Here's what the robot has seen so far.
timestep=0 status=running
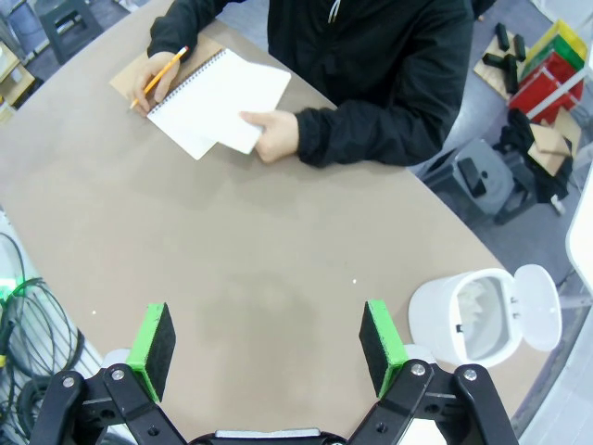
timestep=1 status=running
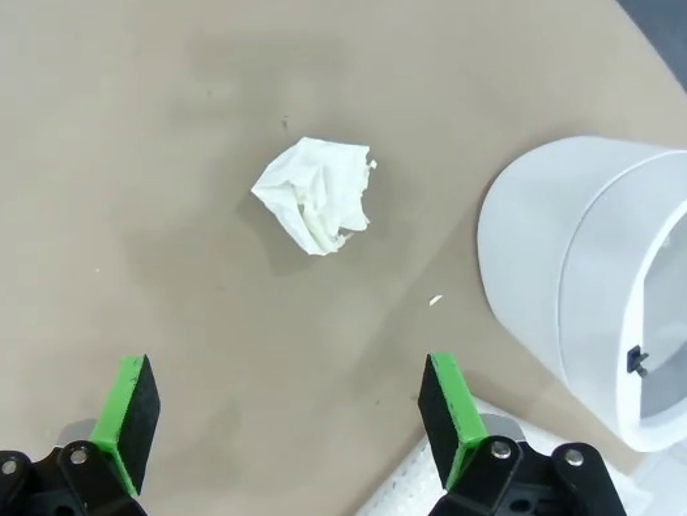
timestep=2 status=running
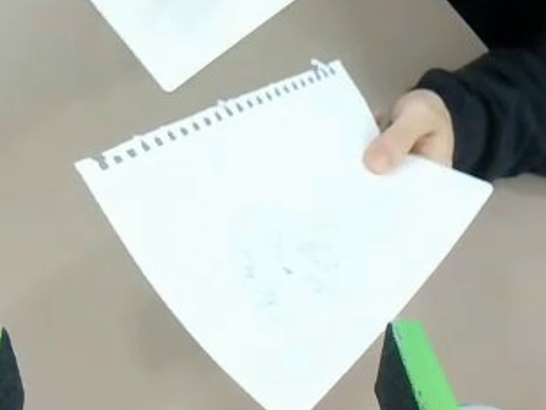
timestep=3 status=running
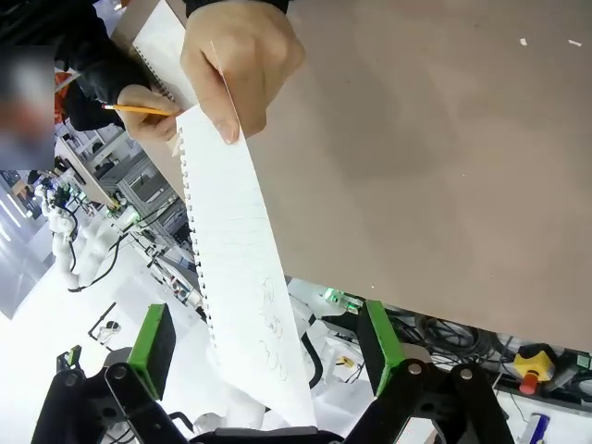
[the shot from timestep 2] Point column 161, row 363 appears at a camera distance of 495 mm.
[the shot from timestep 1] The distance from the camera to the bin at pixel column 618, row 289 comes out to 159 mm.
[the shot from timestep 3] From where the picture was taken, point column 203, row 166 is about 213 mm away.
